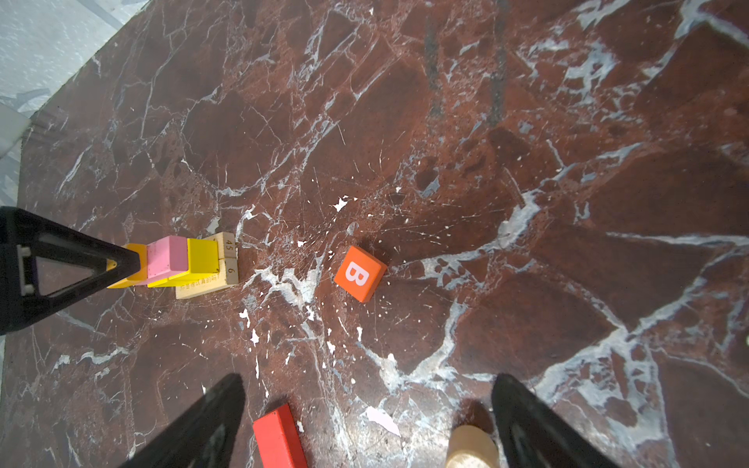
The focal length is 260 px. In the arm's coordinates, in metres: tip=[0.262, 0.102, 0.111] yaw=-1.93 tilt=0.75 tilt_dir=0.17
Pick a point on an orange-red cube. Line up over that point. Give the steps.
Orange-red cube: at (359, 272)
Spot straight below the gripper: (424, 333)
Error right in the image ≈ -0.043 m
Error up in the image ≈ 0.040 m
Image right, in the arm's axes = (cos(yaw), sin(yaw)) = (cos(-1.93), sin(-1.93)) = (-0.352, -0.936)
Image up, in the arm's axes = (-sin(yaw), cos(yaw)) = (0.936, -0.352)
Move = error right * image right + error up * image up = -0.043 * (-0.352, -0.936) + 0.040 * (0.936, -0.352) = (0.053, 0.026) m
Goal = tip + move = (0.262, 0.102) + (0.053, 0.026) = (0.315, 0.128) m
Length of the move = sqrt(0.053^2 + 0.026^2) = 0.059 m
Lined up before moving (within 0.02 m)? 0.059 >= 0.02, so no
